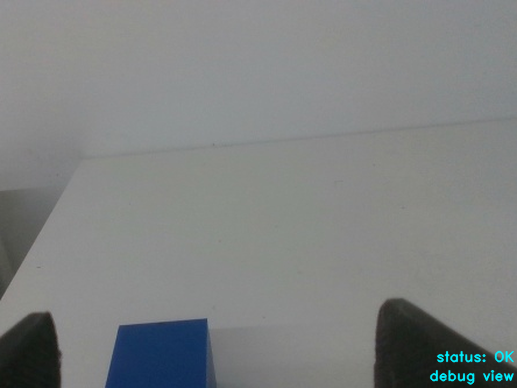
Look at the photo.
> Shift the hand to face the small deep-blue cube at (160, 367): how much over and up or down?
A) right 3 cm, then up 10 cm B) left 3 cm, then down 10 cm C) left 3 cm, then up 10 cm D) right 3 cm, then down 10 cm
B)
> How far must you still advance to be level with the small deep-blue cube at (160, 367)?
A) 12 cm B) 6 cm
A)
